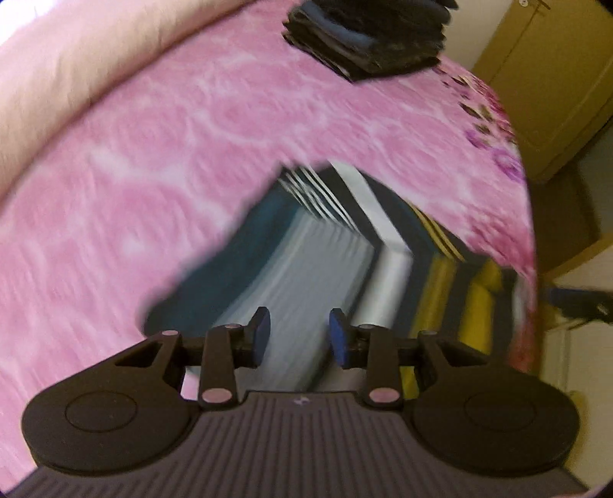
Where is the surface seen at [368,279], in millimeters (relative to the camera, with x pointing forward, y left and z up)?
(258, -57, -26)

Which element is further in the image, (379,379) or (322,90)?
(322,90)

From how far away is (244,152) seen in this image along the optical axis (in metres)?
0.302

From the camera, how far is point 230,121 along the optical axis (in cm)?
32.2

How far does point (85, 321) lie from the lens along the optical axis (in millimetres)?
192

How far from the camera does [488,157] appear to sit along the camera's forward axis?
0.410 m

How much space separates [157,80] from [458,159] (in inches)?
19.27

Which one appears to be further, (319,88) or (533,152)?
(533,152)

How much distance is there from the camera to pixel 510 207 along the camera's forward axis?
0.365 metres

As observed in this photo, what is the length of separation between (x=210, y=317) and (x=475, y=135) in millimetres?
525

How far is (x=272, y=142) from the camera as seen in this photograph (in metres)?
0.317

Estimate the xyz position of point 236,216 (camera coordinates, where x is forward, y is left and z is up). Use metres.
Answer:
(0.264, 0.067, 0.033)

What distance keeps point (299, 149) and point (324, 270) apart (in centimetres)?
15.4

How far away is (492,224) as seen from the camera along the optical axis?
0.336 meters

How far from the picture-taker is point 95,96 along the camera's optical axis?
0.302 m

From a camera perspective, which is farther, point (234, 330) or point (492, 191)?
point (492, 191)

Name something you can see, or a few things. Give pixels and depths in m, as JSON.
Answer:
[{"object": "striped garment", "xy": [330, 249], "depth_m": 0.264}, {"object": "pink bed", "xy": [192, 134], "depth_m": 0.302}]

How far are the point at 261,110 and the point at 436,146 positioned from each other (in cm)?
26.3
